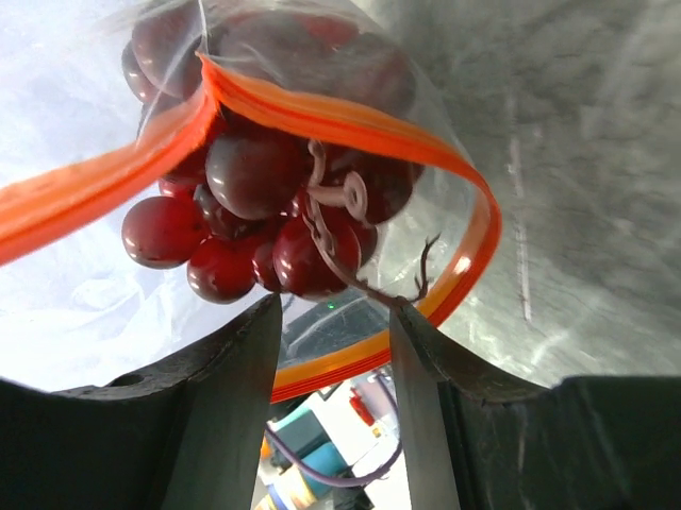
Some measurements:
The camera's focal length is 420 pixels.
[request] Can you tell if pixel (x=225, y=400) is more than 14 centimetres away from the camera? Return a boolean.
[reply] False
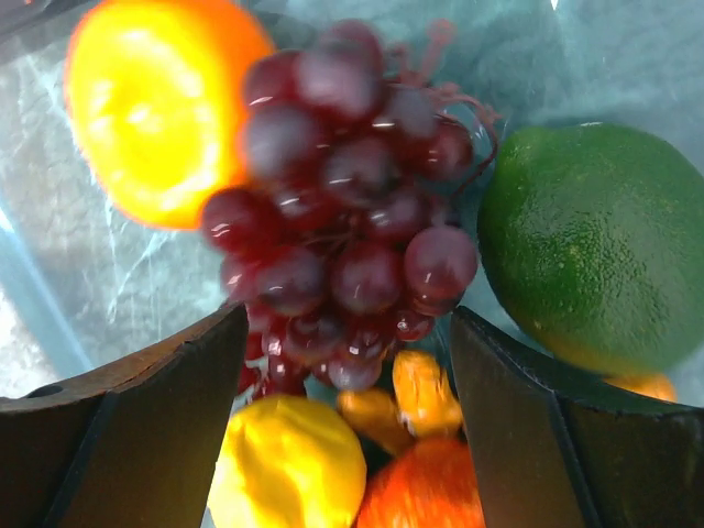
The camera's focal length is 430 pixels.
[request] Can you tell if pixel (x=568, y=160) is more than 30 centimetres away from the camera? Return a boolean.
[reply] False
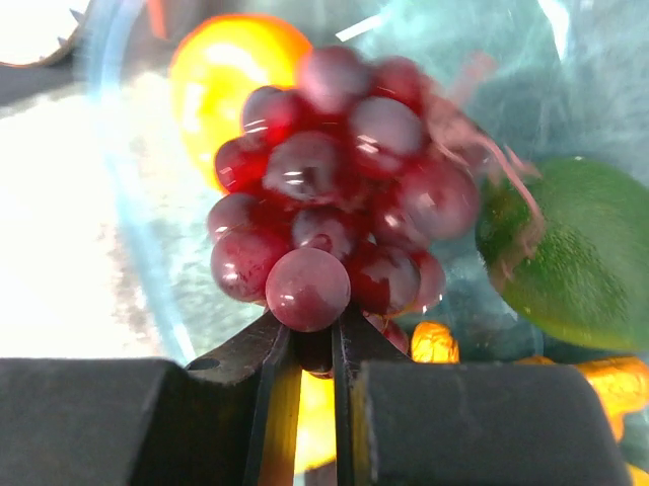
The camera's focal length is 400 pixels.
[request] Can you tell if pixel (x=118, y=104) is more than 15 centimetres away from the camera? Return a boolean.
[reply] True
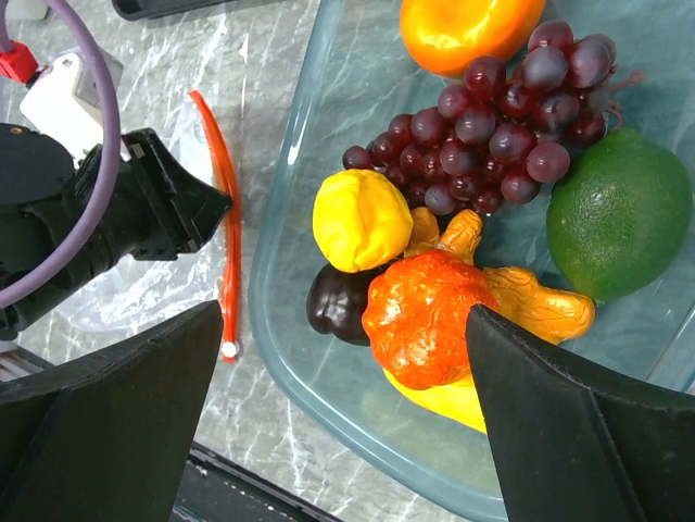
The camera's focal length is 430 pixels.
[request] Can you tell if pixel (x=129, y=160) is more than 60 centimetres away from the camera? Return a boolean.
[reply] False
